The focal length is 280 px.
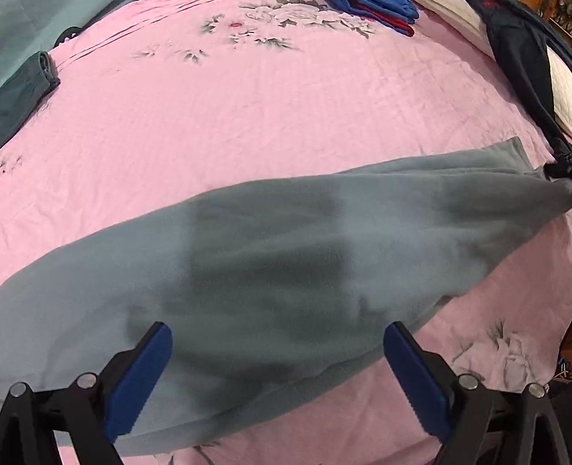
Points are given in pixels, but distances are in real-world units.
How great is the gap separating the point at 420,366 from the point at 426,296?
0.10m

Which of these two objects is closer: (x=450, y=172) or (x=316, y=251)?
(x=316, y=251)

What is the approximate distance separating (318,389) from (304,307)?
0.168 ft

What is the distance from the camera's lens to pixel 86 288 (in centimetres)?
15.7

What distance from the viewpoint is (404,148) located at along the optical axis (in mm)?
236

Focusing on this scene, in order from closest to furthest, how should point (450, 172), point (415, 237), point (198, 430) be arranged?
point (198, 430), point (415, 237), point (450, 172)

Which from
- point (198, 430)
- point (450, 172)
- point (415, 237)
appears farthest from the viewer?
point (450, 172)

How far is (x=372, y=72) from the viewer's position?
291mm

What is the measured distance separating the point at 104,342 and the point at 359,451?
17.9 centimetres

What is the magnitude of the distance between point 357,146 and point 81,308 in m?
0.26

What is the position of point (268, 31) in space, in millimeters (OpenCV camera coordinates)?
(-21, -290, 323)

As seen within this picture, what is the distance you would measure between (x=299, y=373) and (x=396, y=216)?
0.12 m

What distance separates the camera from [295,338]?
0.501 feet

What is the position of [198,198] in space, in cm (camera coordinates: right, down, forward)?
(-6.3, -2.5, 19.3)

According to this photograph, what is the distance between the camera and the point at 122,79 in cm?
27.0

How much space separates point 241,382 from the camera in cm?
14.2

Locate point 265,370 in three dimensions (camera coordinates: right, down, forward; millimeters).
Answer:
(-11, 78, 144)

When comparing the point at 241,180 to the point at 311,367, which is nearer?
the point at 311,367

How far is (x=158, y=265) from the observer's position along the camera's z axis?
167 mm

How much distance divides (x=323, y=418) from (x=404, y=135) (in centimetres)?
24.9

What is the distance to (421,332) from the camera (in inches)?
6.32

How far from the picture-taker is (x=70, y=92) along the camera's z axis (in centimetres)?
26.3

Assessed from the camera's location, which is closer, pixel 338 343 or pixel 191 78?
pixel 338 343
